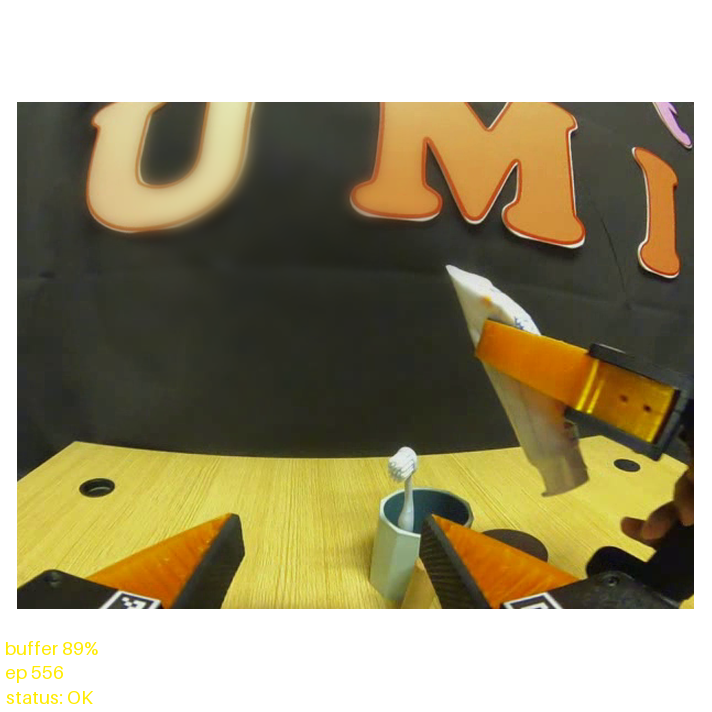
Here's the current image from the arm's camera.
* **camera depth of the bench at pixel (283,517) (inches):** 15
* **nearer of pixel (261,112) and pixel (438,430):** pixel (261,112)
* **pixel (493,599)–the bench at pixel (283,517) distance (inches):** 14
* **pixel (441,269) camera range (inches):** 18
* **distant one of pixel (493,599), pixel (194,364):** pixel (194,364)
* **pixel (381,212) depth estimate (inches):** 17
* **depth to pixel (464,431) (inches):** 22
